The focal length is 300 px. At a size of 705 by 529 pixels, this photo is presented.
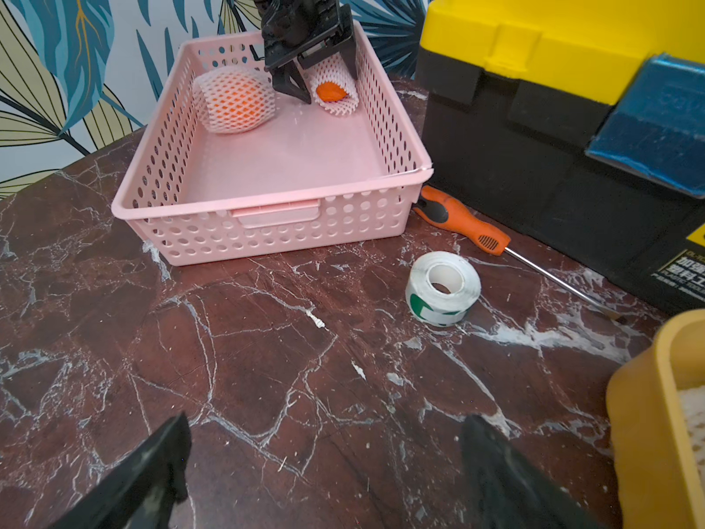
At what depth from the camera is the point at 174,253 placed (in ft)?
0.82

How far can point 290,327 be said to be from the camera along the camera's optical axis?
25.2cm

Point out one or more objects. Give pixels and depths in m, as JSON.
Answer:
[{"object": "pink basket", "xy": [273, 215], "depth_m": 0.236}, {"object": "orange-handled screwdriver", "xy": [463, 225], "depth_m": 0.293}]

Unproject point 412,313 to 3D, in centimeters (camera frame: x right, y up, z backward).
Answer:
(4.9, -3.9, -26.2)

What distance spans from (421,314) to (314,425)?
11.5 centimetres

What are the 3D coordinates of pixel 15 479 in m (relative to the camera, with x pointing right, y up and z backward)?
(-0.233, -0.139, -0.183)

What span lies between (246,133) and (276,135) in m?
0.05

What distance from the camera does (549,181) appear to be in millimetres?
258

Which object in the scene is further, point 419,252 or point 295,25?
point 295,25

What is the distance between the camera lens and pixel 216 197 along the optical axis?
0.34m

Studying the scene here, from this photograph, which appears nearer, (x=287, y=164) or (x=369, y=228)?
(x=369, y=228)

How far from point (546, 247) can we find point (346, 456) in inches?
9.93

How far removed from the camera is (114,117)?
1.473ft

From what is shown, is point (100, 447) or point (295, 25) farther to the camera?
point (295, 25)

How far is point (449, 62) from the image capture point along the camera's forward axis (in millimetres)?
240

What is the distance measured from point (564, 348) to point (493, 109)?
0.18m

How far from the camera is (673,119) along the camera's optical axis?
0.18 metres

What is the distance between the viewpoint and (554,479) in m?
0.20
